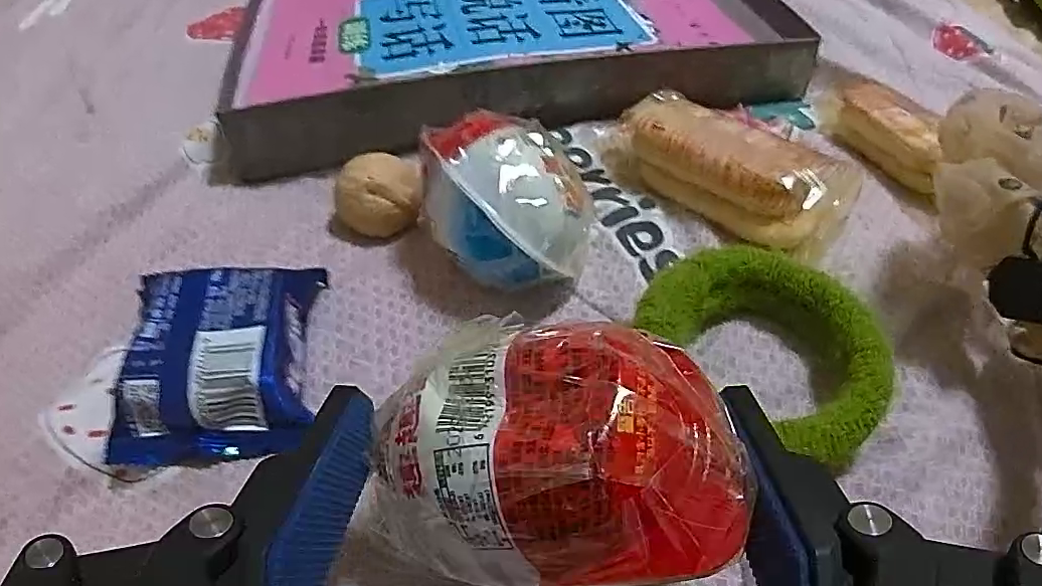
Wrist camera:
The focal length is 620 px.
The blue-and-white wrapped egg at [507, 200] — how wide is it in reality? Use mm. 51 millimetres.
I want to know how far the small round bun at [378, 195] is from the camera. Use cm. 22.7 centimetres.
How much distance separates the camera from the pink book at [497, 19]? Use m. 0.357 metres.
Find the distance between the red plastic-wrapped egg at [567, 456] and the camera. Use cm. 9.0 centimetres.
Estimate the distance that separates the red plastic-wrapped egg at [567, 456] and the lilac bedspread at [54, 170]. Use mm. 308 millimetres.
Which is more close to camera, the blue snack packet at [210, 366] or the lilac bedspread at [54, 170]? The blue snack packet.
